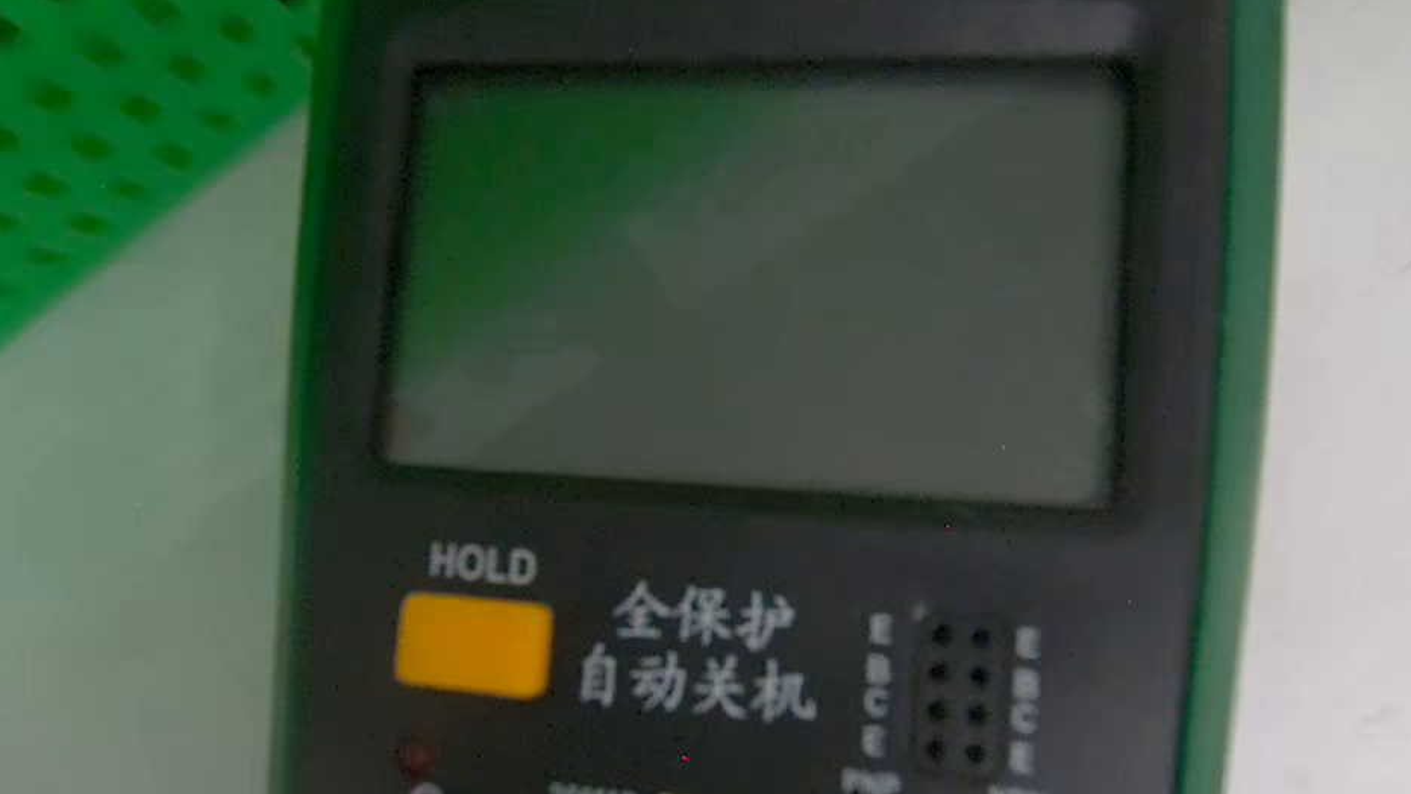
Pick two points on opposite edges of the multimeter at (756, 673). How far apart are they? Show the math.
True size ≈ 7.9 cm
Edges: (283, 639), (1228, 707)
Apparent size = sqrt((1228 - 283)^2 + (707 - 639)^2) = 947 px
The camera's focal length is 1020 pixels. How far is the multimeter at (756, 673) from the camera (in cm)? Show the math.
Distance = focal length * true size / apparent size = 1020 * 7.9 / 947 = 8.5 cm
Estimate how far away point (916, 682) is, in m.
0.08
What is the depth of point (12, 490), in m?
0.15
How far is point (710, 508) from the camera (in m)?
0.09
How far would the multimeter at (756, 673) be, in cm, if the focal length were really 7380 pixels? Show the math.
Distance = focal length * true size / apparent size = 7380 * 7.9 / 947 = 61.6 cm
